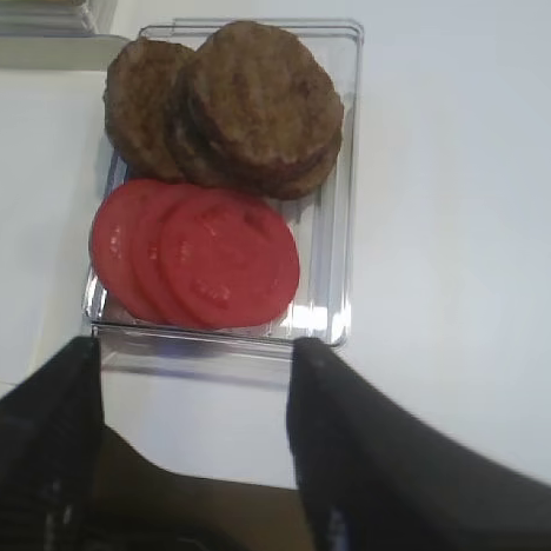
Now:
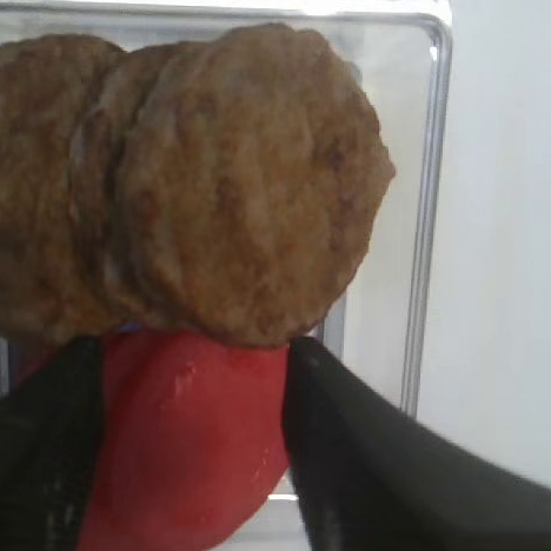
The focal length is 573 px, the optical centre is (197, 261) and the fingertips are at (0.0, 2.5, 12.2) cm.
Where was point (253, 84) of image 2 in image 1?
[254, 38]
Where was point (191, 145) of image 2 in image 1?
[221, 52]
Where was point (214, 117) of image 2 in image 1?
[233, 45]
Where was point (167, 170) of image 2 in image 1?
[208, 55]
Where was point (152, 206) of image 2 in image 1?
[199, 66]
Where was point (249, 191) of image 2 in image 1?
[251, 84]
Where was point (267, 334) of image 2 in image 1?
[257, 154]
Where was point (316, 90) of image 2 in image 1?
[290, 54]
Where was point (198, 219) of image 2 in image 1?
[221, 81]
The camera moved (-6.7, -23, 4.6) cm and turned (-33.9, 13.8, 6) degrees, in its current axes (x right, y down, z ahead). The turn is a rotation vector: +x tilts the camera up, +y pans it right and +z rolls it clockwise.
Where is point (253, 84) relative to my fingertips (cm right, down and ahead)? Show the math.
In image 1: (254, 38)
Lens distortion: small
Without the rotation = (254, 38) rotated by (33.9, -13.8, -6) degrees = (36, -572)
Shift in y = -572 - 84 = -656 px
Pixels from centre = -572 - 261 = -833 px
Depth = (focal length · move down - pixels from centre · move ahead) / shift = (573 · (-23) - (-833) · 4.6) / (-656) = (-13179 - (-3831.8)) / (-656) = -9347.2 / (-656) = 14.2 cm
Right of the camera = (x - centre x) · depth / focal length = (253 - 197) · 14.2 / 573 = 1.4 cm
Down from the camera = (y - centre y) · depth / focal length = (84 - 261) · 14.2 / 573 = -4.4 cm
From the fingertips = (right, down, depth) - fingertips = (1.4, -4.4, 14.2) - (0.0, 2.5, 12.2) = (1.4, -6.9, 2.0) cm
Would the fingertips close on that exact spot? no
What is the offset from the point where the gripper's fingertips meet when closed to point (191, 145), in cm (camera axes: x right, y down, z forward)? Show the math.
In image 1: (221, 52)
Lens distortion: small
Without the rotation = (221, 52) rotated by (33.9, -13.8, -6) degrees = (-15, -541)
Shift in y = -541 - 145 = -686 px
Pixels from centre = -541 - 261 = -802 px
Depth = (focal length · move down - pixels from centre · move ahead) / shift = (573 · (-23) - (-802) · 4.6) / (-686) = (-13179 - (-3689.2)) / (-686) = -9489.8 / (-686) = 13.8 cm
Right of the camera = (x - centre x) · depth / focal length = (191 - 197) · 13.8 / 573 = -0.1 cm
Down from the camera = (y - centre y) · depth / focal length = (145 - 261) · 13.8 / 573 = -2.8 cm
From the fingertips = (right, down, depth) - fingertips = (-0.1, -2.8, 13.8) - (0.0, 2.5, 12.2) = (-0.1, -5.3, 1.6) cm
Would the fingertips close on that exact spot? no
